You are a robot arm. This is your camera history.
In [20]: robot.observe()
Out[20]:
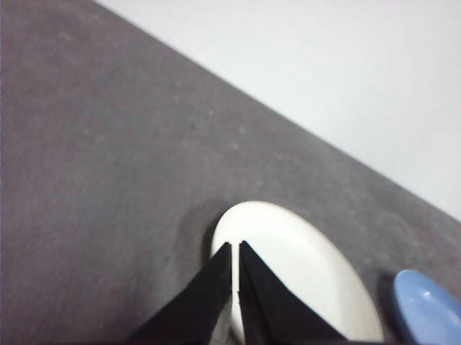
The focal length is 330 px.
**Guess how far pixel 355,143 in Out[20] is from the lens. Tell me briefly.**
Around 83.9cm.

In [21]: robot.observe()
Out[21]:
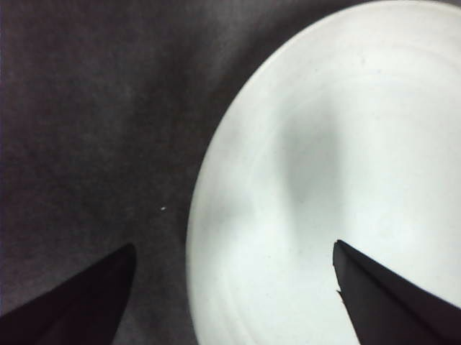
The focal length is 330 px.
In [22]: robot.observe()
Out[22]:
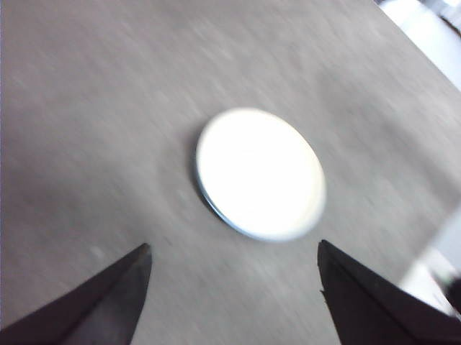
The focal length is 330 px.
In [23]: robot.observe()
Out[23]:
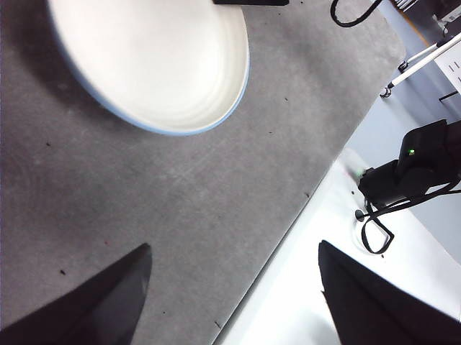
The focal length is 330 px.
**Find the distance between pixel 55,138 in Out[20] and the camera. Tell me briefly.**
31.1cm or so.

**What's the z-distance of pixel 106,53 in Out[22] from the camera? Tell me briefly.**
Looks like 51.3cm.

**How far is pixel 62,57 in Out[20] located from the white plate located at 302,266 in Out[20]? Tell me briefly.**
They're about 39.7cm apart.

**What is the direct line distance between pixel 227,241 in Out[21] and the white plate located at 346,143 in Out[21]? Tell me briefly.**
About 7.4cm apart.

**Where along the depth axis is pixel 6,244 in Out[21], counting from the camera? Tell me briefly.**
Approximately 12.6cm.

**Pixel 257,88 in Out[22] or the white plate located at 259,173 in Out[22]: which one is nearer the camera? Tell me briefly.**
The white plate located at 259,173 in Out[22].

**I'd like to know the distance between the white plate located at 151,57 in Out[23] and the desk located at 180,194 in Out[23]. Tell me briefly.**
My estimate is 15.4cm.

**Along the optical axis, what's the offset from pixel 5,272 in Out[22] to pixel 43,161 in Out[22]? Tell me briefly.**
by 6.4cm

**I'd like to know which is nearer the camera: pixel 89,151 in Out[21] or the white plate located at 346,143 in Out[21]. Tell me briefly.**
It looks like pixel 89,151 in Out[21] is nearer.

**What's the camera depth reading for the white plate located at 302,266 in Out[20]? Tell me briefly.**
Depth: 38.4cm.

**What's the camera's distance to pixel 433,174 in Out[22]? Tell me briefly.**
Close to 65.1cm.

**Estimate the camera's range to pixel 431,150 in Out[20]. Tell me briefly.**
87.4cm from the camera.

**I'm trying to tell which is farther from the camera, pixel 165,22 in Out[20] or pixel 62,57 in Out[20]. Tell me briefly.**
Pixel 165,22 in Out[20] is the more distant one.

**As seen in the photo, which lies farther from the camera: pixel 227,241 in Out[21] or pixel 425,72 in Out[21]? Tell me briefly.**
Farther: pixel 425,72 in Out[21]

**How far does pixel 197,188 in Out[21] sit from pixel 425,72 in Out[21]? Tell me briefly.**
Roughly 12.5cm in a straight line.

